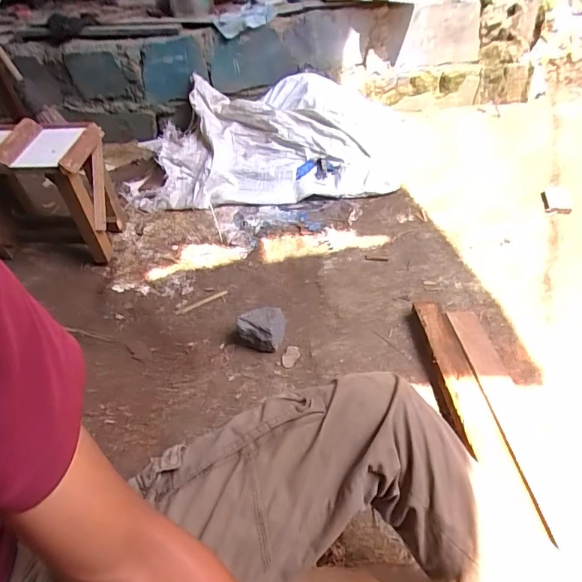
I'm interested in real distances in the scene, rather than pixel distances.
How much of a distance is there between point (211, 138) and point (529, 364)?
1150 mm

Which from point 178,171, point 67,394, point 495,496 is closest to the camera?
point 67,394

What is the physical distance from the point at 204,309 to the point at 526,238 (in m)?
0.84

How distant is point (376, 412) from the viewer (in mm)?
481

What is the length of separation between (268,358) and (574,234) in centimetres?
87.0

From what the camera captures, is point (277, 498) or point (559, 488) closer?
point (277, 498)

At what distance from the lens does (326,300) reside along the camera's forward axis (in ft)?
3.60

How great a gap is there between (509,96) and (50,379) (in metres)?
1.89

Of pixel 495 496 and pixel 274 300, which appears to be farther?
pixel 274 300

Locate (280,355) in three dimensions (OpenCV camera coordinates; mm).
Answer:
(-22, 141, 1004)

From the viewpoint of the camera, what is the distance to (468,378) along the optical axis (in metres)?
0.88

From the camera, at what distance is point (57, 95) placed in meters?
1.67

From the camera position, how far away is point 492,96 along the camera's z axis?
1.69 metres

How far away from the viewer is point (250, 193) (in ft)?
4.60

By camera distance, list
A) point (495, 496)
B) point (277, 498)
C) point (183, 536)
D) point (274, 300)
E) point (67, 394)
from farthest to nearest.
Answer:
point (274, 300)
point (495, 496)
point (277, 498)
point (183, 536)
point (67, 394)

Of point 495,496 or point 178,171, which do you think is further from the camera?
point 178,171

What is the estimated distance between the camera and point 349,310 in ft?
3.49

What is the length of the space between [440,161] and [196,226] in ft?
2.44

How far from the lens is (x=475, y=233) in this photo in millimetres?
1204

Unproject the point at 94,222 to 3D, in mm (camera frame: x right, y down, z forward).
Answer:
(-503, -175, 1166)

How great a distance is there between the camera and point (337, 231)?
1.25m

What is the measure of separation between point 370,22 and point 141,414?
138.8cm

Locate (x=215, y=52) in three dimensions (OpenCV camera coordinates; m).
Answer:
(-0.257, -0.812, 1.556)
